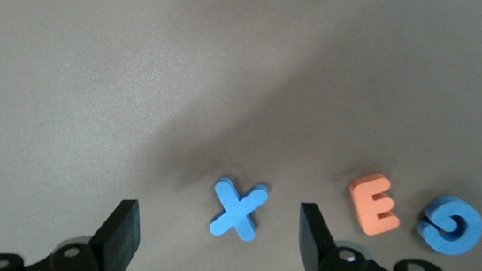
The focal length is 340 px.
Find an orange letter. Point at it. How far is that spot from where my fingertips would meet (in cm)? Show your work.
Where the fingertips would meet: at (219, 224), depth ~ 16.4 cm
Orange letter: at (374, 205), depth ~ 19.0 cm
Forward = object depth - fingertip depth = 19.0 - 16.4 = 2.6 cm
Right of the fingertips ~ 8.5 cm
Down from the fingertips ~ -0.1 cm
Distance = sqrt(forward**2 + right**2 + down**2) = sqrt(2.6**2 + 8.5**2 + (-0.1)**2) = 8.9 cm
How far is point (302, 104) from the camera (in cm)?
18.8
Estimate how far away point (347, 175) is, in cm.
19.4
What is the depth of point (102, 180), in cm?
19.3
